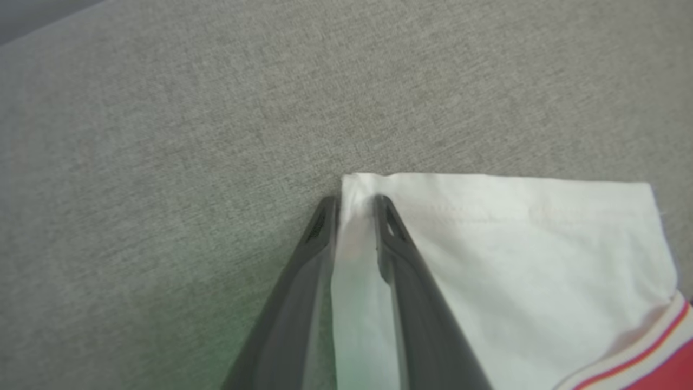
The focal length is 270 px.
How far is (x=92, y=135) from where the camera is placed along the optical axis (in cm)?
7.9

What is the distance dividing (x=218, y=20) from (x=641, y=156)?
0.17 metres

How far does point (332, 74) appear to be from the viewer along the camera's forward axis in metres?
0.09

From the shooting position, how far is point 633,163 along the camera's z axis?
0.320ft

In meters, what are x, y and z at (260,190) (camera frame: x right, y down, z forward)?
(-0.027, 0.002, 0.082)

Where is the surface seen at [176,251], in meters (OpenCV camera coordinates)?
(-0.051, 0.020, 0.078)

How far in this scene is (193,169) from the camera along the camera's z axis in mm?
80

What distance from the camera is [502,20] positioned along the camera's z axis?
97mm

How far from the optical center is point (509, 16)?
0.10 meters

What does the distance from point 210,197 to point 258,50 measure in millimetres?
51

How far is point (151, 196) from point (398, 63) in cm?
9.0

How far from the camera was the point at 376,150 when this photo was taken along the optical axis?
87mm

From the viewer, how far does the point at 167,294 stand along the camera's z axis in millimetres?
77

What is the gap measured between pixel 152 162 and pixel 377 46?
3.23 inches

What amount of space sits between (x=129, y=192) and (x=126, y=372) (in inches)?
2.16

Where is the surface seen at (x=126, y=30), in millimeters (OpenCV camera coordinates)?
(-73, -51, 84)

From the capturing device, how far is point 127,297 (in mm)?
76

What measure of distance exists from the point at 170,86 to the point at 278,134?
3.7 centimetres
